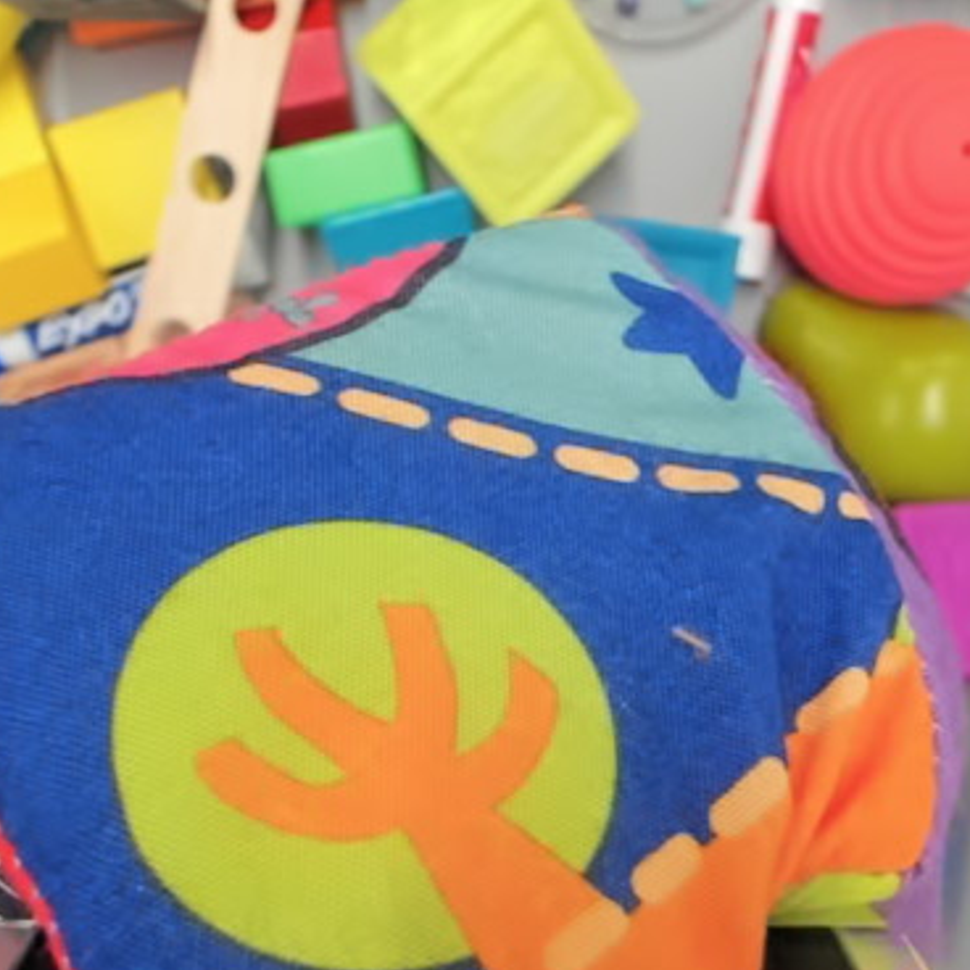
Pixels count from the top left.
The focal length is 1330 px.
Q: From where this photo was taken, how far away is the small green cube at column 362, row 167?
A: Close to 41.1 cm.
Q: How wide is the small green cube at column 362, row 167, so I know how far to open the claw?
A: 2.2 cm wide.
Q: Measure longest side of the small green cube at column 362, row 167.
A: Best guess, 4.6 cm.
